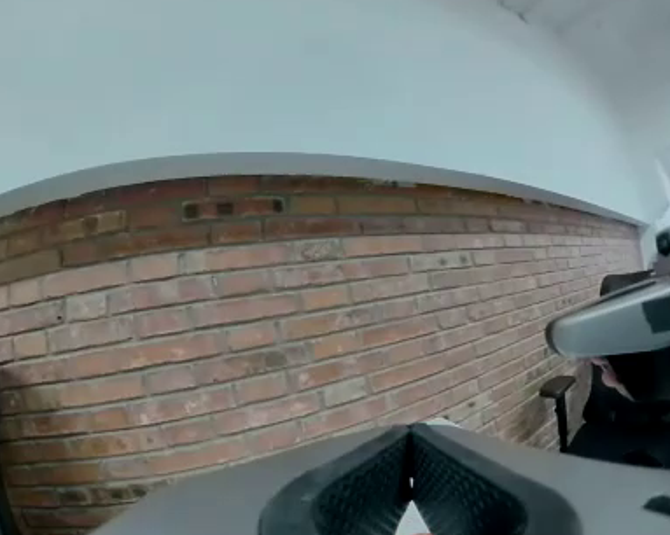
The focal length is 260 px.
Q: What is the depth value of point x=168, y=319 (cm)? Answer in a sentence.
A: Along the camera's viewing axis, point x=168, y=319 is 52.9 cm out.
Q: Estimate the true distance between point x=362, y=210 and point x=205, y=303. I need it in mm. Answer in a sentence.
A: The direct distance between point x=362, y=210 and point x=205, y=303 works out to 429 mm.
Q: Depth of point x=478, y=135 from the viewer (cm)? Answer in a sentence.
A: Relative to the camera, point x=478, y=135 sits at a depth of 67.9 cm.
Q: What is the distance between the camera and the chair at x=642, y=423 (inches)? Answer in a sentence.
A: The range from the camera to the chair at x=642, y=423 is 17.4 in.
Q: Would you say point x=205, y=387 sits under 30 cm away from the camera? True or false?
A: false
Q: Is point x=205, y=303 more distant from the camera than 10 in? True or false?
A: true
